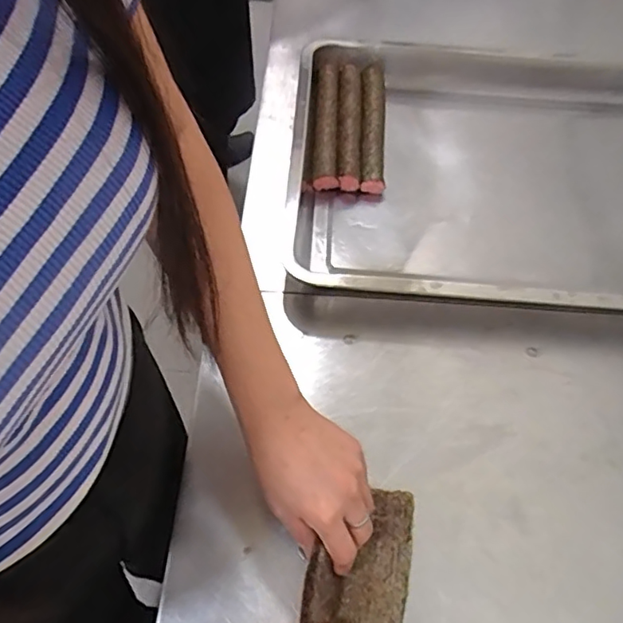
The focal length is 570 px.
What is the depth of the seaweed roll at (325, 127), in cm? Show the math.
Endpoints: (324, 64), (325, 190)
Actual span ≈ 15.5 cm
Span in pixels = √((325 - 324)² + (190 - 64)²) = 126 px
Depth = focal length · actual span / span in pixels = 570 · 15.5 / 126 = 70.1 cm
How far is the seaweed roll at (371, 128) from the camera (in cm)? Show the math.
Endpoints: (373, 63), (372, 195)
Actual span ≈ 16.4 cm
Span in pixels = √((373 - 372)² + (195 - 63)²) = 132 px
Depth = focal length · actual span / span in pixels = 570 · 16.4 / 132 = 70.8 cm
